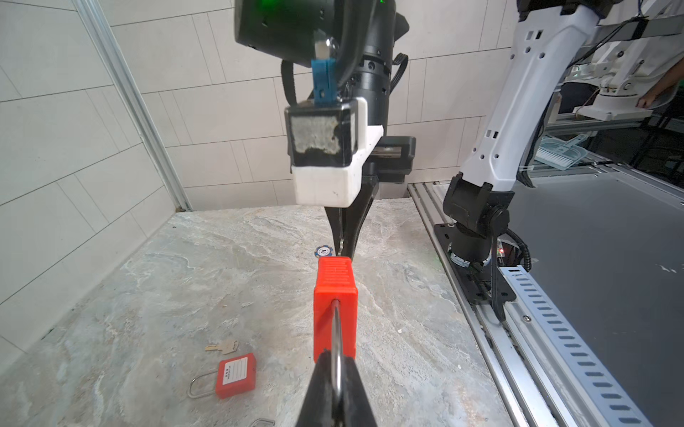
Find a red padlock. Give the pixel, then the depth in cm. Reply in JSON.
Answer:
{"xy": [335, 307], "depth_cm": 10.4}

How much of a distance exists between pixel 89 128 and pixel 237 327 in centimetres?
54.8

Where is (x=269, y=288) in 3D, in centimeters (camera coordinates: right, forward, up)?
(-11.5, 45.5, -11.1)

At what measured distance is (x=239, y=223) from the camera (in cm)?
65.7

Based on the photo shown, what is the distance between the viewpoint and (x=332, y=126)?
0.103 m

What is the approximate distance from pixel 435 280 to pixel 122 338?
54.8 cm

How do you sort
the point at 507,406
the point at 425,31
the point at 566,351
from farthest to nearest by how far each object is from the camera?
the point at 425,31 > the point at 566,351 > the point at 507,406

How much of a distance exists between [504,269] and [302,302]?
1.193 ft

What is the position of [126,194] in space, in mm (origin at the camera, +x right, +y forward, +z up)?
(-526, 618, 78)

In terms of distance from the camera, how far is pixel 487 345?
330mm

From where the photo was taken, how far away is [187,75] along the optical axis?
60.4 centimetres

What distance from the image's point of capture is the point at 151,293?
1.570 feet

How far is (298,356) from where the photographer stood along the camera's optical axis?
348 mm

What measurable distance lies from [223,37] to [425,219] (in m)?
0.623

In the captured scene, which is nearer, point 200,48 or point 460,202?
point 460,202

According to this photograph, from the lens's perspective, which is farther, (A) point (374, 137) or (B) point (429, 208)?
(B) point (429, 208)

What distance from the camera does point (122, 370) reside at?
358 millimetres

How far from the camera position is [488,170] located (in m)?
0.343
